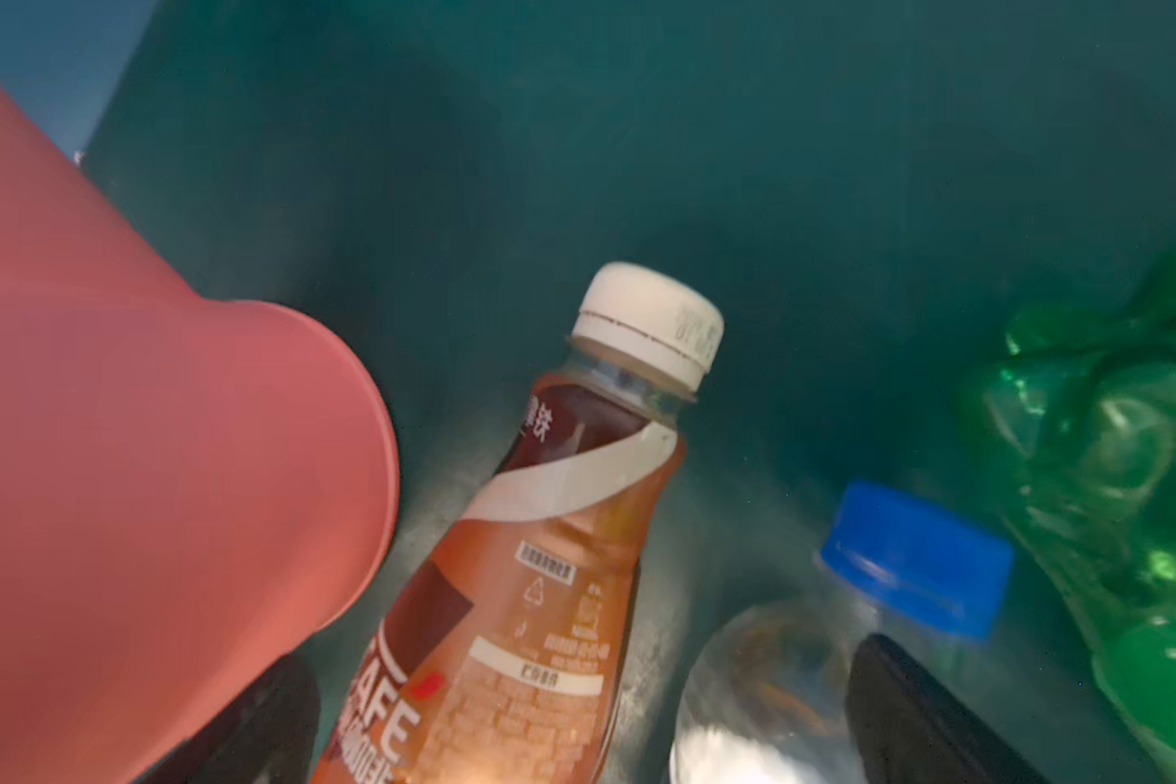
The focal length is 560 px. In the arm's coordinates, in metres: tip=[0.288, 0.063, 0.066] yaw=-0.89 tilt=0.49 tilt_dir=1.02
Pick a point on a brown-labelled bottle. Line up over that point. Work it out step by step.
Brown-labelled bottle: pixel (525, 562)
Going straight down, the gripper lands at: (573, 639)
Offset right in the image ≈ -0.009 m
Offset up in the image ≈ 0.013 m
Image right, in the arm's axes = (cos(yaw), sin(yaw)) = (cos(-0.89), sin(-0.89)) = (0.629, -0.777)
Image up, in the arm's axes = (-sin(yaw), cos(yaw)) = (0.777, 0.629)
Move = offset right * image right + offset up * image up = -0.009 * (0.629, -0.777) + 0.013 * (0.777, 0.629) = (0.004, 0.015) m
New position = tip + move = (0.288, 0.063) + (0.004, 0.015) = (0.292, 0.078) m
Length of the move = sqrt(0.004^2 + 0.015^2) = 0.016 m
Lined up before moving (within 0.02 m)? 0.016 < 0.02, so yes
